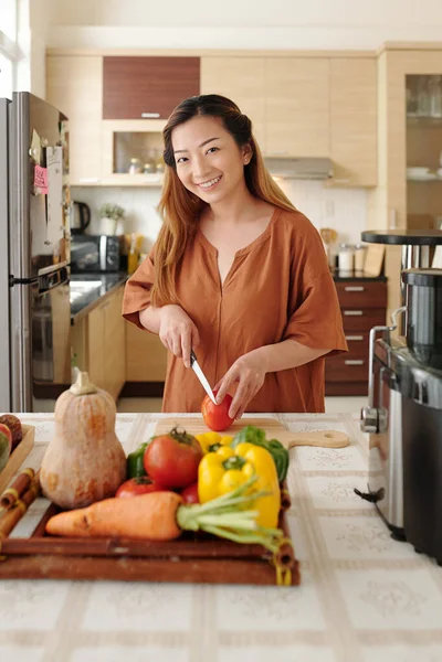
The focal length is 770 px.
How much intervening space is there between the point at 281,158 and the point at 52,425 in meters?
3.94

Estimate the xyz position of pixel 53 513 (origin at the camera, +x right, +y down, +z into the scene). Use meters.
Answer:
(-0.24, 0.26, 1.08)

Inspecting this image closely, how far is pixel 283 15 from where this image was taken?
17.9ft

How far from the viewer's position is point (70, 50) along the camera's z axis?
518 cm

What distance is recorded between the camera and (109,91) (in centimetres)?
522

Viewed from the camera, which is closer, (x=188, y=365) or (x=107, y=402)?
(x=107, y=402)

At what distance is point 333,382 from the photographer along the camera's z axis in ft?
17.2

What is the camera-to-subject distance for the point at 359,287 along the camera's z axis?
5195 millimetres

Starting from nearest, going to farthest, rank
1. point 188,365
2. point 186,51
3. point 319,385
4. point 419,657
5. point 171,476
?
point 419,657
point 171,476
point 188,365
point 319,385
point 186,51

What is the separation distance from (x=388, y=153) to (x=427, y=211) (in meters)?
0.47

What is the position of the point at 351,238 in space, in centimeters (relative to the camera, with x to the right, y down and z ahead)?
(98, -69, 573)

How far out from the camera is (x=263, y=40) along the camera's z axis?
5.29 metres

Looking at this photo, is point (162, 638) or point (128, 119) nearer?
point (162, 638)

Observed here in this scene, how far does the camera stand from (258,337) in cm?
190

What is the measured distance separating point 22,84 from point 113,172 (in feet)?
2.76

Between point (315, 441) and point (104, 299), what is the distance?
2.95 metres

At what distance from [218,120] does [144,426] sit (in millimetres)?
743

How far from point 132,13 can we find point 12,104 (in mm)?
2804

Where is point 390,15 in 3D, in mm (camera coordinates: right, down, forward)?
(1205, -2241, 5453)

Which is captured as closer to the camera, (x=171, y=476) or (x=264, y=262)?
(x=171, y=476)

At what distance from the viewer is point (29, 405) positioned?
3.10 metres

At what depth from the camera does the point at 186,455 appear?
1.04 m

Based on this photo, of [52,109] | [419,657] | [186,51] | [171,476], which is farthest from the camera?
[186,51]
